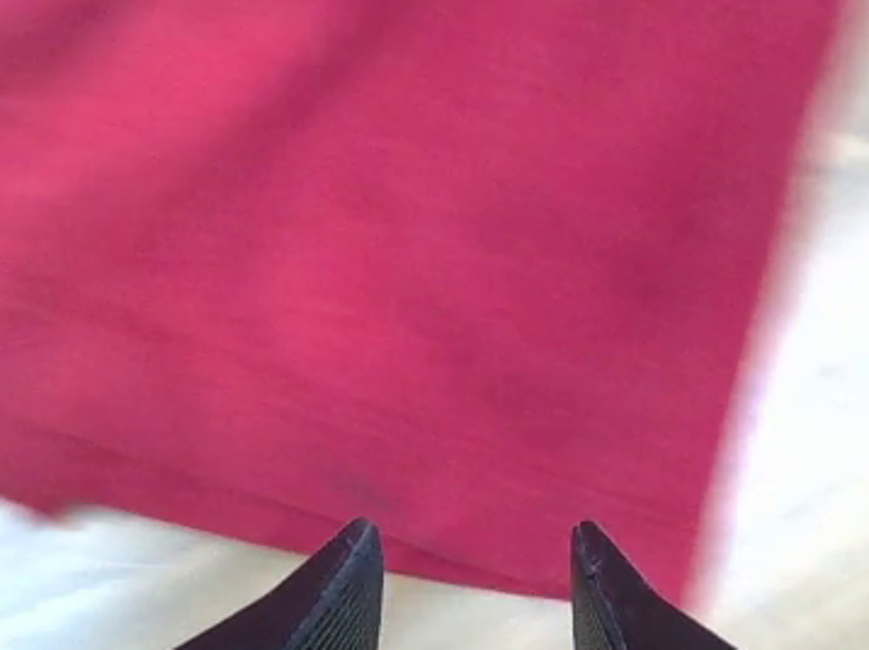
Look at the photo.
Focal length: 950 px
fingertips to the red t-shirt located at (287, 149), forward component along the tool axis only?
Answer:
7.8 centimeters
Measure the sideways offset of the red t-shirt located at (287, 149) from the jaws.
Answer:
3.7 centimeters left
